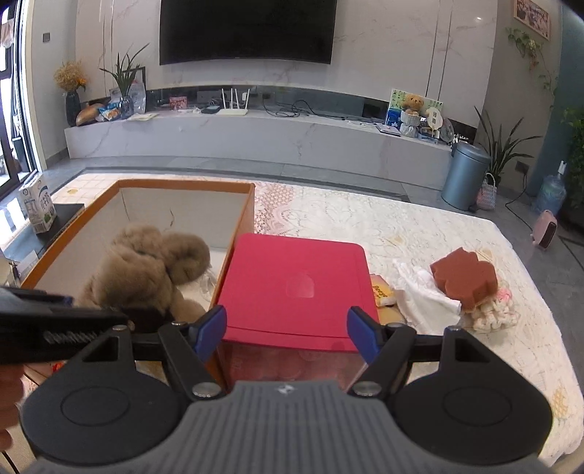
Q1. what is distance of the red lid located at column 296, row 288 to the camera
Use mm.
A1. 190

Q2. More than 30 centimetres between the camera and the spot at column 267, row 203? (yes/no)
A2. Yes.

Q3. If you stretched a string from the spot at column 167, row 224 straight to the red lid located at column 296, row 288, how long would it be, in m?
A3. 0.254

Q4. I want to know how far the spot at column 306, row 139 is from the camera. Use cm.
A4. 151.4

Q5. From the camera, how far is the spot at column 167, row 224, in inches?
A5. 14.2

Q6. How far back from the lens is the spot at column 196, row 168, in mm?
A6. 1504

